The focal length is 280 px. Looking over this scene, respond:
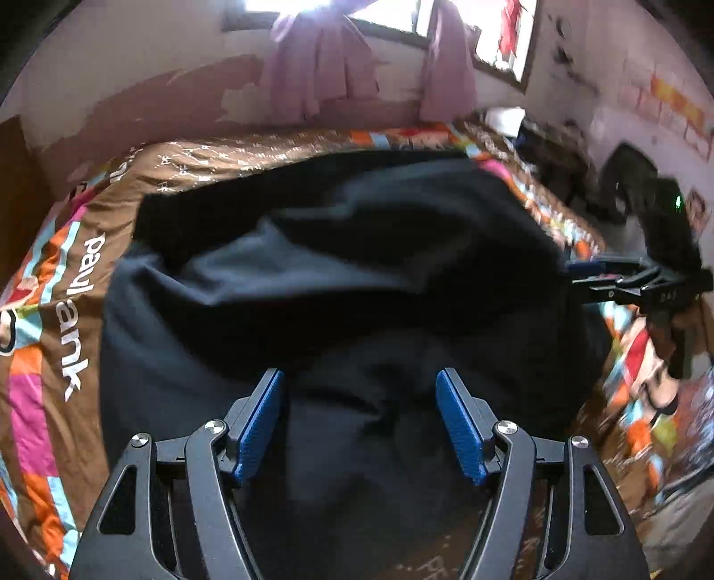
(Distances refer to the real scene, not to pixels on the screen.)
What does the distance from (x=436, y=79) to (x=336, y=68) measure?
19.31 inches

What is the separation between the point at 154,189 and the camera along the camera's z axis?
45.4 centimetres

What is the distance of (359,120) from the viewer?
94.6 centimetres

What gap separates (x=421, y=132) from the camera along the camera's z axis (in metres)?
0.970

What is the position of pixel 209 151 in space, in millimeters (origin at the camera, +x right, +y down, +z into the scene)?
(-400, -395, 574)

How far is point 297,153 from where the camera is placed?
2.141 ft

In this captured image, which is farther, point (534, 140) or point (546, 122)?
point (546, 122)

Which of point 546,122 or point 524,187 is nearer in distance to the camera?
point 524,187

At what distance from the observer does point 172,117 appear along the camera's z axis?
630 millimetres

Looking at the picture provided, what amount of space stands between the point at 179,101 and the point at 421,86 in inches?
39.97

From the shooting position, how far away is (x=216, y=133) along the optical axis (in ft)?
2.521

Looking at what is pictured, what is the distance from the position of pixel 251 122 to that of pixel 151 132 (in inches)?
15.17

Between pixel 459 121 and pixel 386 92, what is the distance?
1.285 ft

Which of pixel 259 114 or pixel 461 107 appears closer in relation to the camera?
pixel 259 114

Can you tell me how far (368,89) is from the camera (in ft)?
2.779

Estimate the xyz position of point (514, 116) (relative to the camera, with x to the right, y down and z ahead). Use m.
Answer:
(0.838, -0.986, 1.044)

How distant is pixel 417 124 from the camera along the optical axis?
1067mm
